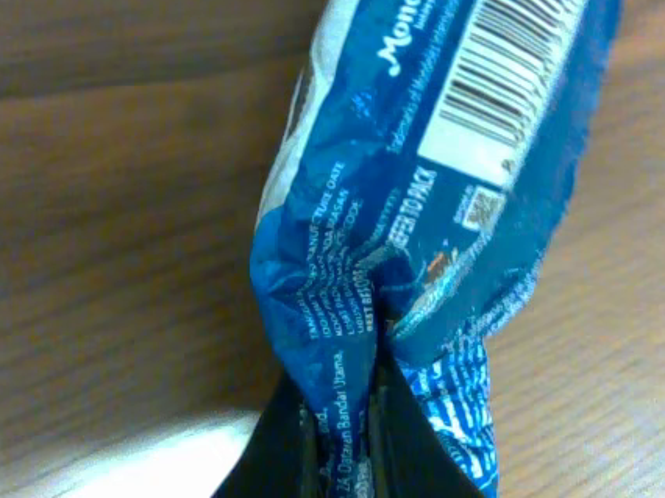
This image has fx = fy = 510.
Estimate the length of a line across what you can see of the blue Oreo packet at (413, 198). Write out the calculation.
True span ≈ 4.7 cm
Edge pixels: (276, 164), (551, 234)
Apparent span = √((551 − 276)² + (234 − 164)²) = 284 px
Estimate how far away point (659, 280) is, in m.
0.136
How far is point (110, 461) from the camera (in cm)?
9.2
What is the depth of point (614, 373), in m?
0.136
